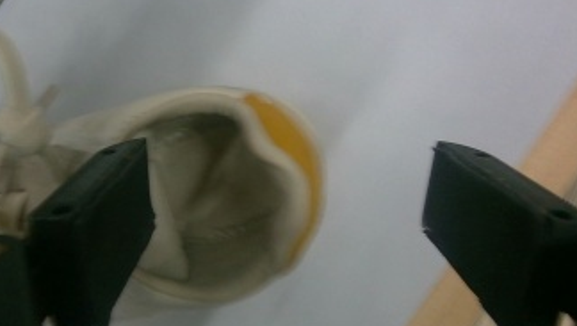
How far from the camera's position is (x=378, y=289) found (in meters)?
0.17

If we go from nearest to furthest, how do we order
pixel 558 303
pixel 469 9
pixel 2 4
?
pixel 558 303 < pixel 2 4 < pixel 469 9

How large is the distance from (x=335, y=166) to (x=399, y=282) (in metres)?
0.06

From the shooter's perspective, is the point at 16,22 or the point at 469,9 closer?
the point at 16,22

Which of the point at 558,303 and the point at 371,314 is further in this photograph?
the point at 371,314

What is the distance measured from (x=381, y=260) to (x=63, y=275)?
13.6cm

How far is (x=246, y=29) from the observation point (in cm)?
15.4

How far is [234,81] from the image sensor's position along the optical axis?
0.510 feet

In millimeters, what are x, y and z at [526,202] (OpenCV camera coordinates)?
(43, 7, 74)

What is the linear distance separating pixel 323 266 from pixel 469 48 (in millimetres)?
111

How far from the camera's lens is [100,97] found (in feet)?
0.48

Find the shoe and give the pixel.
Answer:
(170, 196)

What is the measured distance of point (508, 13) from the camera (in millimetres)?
171

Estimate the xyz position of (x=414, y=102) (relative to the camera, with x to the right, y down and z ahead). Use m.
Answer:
(0.052, -0.026, 0.168)

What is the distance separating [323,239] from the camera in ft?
0.55

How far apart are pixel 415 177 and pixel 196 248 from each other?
9.6 centimetres

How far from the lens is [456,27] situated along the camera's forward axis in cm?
16.8

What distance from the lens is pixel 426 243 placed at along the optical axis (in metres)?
0.17
